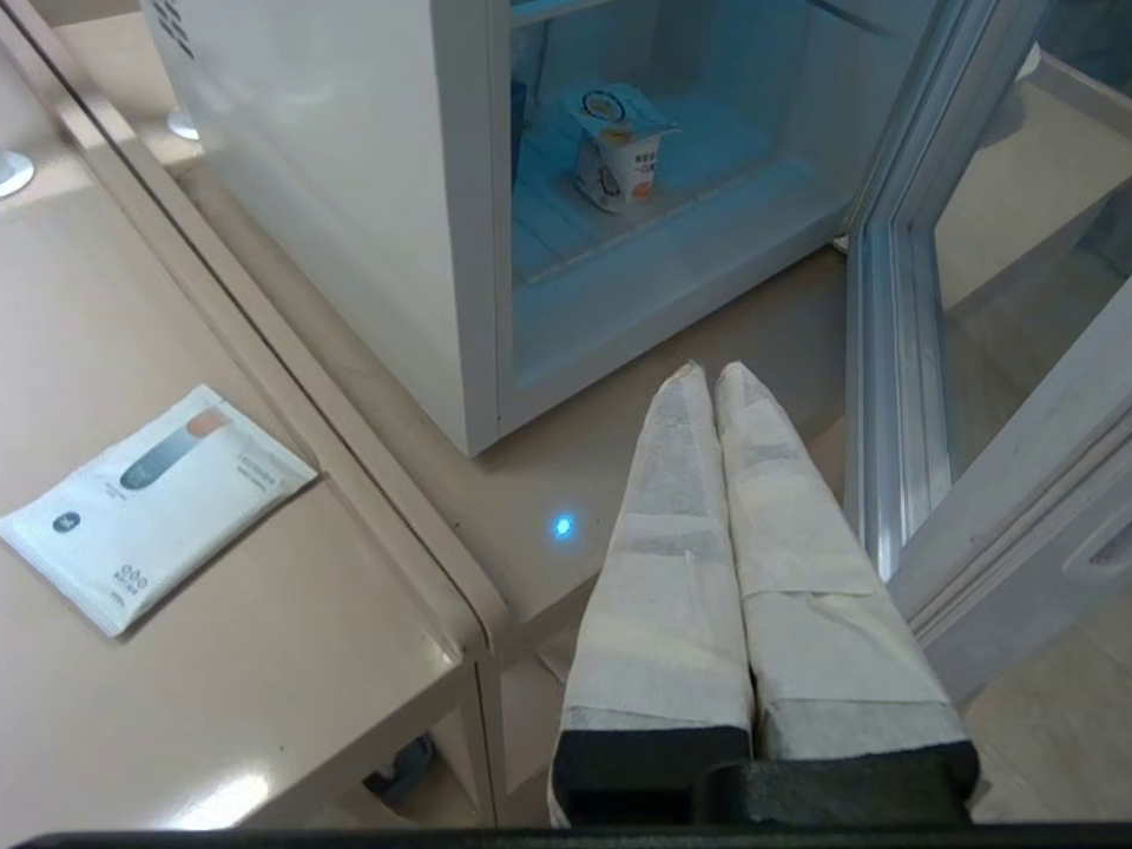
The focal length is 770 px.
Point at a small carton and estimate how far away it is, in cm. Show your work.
Position in the image: (622, 122)
Endpoints: (587, 196), (635, 90)
Span in the image = √((635 − 587)² + (196 − 90)²) = 116 px
Real span ≈ 7.4 cm
Distance from the camera = focal length × real span / span in the image = 770 × 7.4 / 116 = 49.1 cm
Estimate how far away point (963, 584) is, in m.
0.28
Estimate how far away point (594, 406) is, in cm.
49.1
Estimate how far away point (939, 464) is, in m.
0.41
